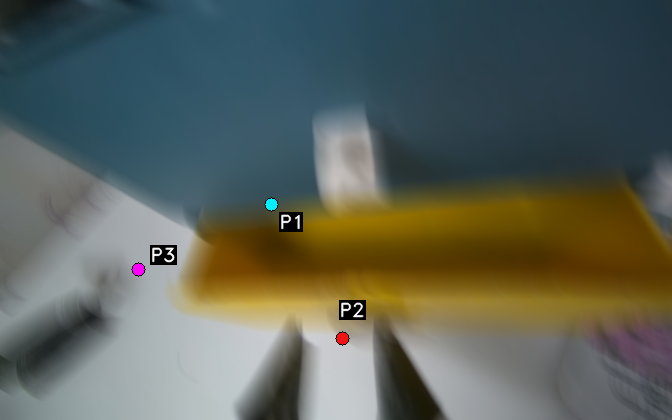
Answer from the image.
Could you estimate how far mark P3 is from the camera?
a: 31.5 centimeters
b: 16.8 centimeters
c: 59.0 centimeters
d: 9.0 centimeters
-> a
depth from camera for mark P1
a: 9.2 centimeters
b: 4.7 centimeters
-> a
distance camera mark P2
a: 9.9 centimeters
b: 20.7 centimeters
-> b
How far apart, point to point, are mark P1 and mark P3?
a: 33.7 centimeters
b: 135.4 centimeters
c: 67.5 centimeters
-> a
